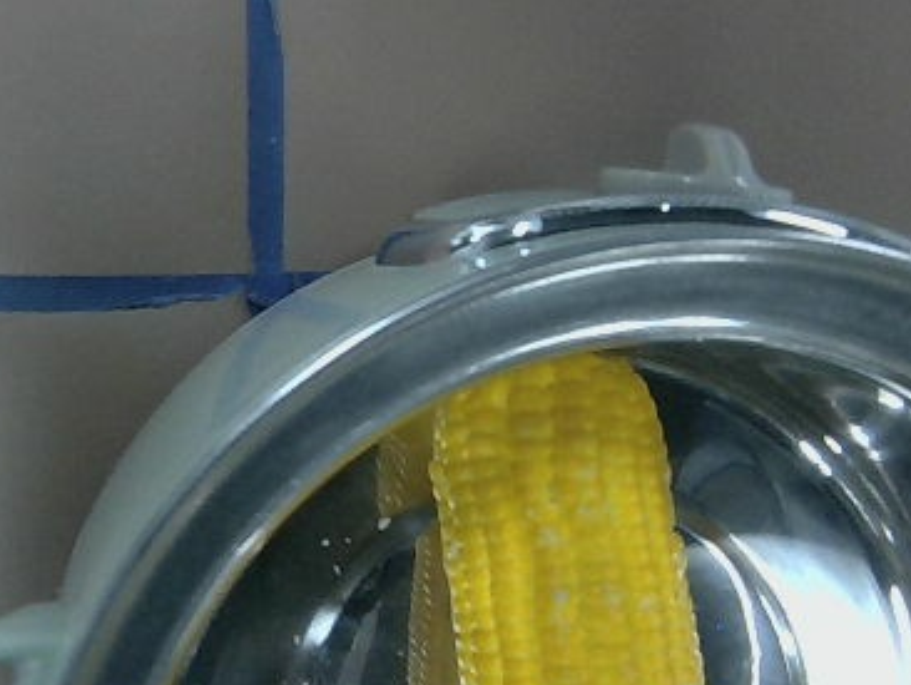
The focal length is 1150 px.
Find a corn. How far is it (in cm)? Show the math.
Position in the image: (581, 678)
Endpoints: (458, 677), (695, 646)
Apparent size = √((695 - 458)² + (677 - 646)²) = 239 px
Physical size ≈ 5.5 cm
Depth = focal length · physical size / apparent size = 1150 · 5.5 / 239 = 26.5 cm
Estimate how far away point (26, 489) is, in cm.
33.5
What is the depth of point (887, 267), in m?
0.216
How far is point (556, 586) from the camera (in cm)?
26.2
